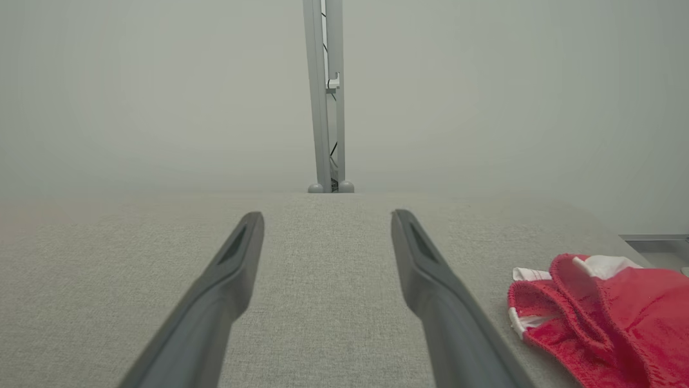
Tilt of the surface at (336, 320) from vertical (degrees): 90°
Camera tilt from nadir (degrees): 63°
